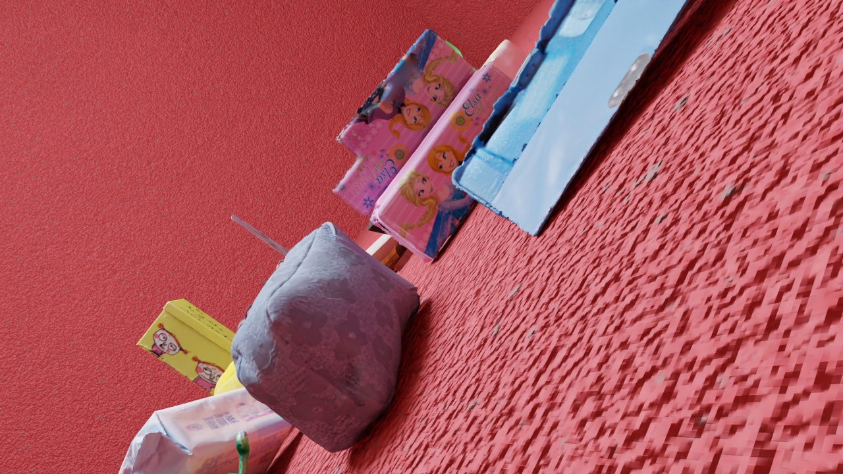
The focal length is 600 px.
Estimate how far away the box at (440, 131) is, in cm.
64.7
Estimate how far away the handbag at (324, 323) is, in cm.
45.9
